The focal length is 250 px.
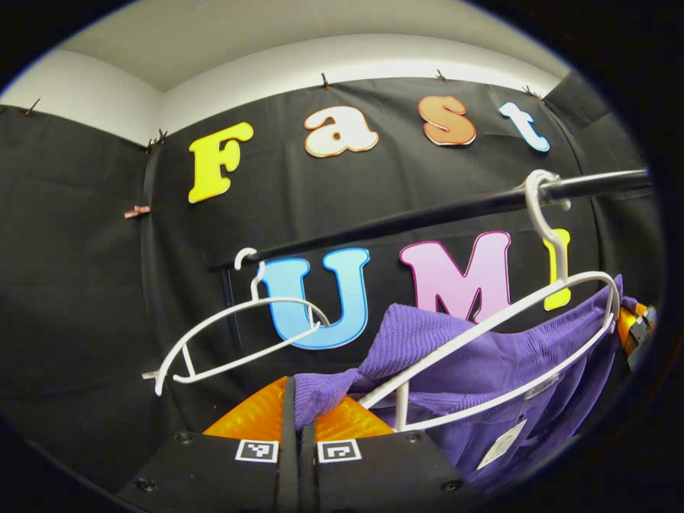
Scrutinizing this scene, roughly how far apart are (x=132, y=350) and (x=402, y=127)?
1292 mm

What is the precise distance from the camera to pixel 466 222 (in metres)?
0.65

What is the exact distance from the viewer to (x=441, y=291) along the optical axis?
0.65 meters

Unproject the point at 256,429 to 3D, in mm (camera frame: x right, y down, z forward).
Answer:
(-30, 79, 70)

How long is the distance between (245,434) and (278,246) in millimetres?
269

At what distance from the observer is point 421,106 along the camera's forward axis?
682mm

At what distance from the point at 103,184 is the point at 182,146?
377mm

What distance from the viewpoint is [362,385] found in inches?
5.14

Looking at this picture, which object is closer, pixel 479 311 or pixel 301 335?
pixel 301 335

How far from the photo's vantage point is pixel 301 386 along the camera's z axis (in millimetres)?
110

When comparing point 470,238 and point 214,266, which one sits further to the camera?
point 470,238

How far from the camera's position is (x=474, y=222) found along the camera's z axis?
0.64 m

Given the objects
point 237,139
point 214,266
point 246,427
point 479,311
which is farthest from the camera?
point 237,139

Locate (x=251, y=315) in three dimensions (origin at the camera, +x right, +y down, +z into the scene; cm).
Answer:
(-27.3, 20.7, 68.7)

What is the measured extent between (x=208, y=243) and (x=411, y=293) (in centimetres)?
66.1

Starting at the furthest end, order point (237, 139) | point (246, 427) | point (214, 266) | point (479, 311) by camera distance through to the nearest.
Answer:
point (237, 139) > point (479, 311) > point (214, 266) > point (246, 427)

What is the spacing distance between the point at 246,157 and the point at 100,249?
2.114 ft

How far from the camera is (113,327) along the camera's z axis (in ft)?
1.70

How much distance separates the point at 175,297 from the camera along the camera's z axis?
2.368 feet

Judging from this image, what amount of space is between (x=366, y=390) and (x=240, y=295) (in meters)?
0.66

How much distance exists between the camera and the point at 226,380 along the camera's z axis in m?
0.70

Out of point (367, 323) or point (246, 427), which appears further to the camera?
point (367, 323)

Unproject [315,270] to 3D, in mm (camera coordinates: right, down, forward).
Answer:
(-74, 45, 676)
